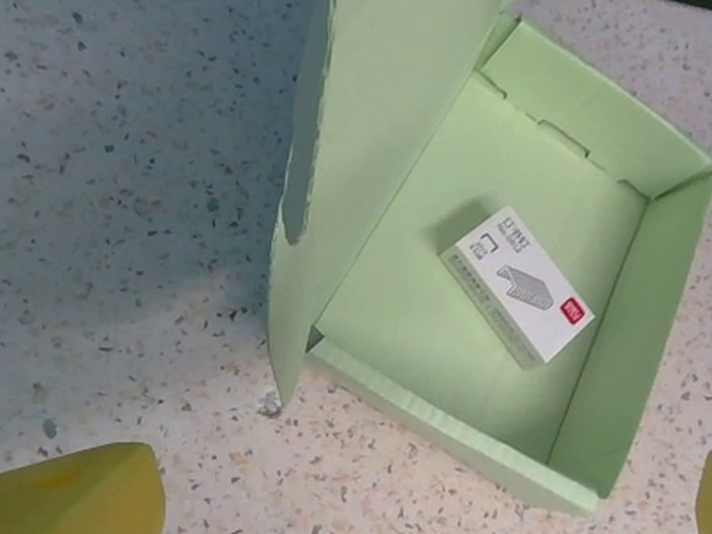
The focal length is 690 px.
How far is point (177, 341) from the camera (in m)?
0.219
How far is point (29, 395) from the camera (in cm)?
19.9
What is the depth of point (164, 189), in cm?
23.4
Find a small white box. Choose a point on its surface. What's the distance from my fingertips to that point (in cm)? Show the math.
Where the fingertips would meet: at (428, 482), depth ≈ 9.3 cm
Small white box: at (511, 279), depth ≈ 25.2 cm
Ahead = object depth - fingertip depth = 25.2 - 9.3 = 15.9 cm
Right of the fingertips ≈ 3.3 cm
Down from the fingertips ≈ -1.6 cm
Straight-line distance = √(ahead² + right² + down²) = √(15.9² + 3.3² + (-1.6)²) = 16.3 cm
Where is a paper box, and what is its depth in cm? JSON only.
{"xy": [429, 168], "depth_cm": 27.5}
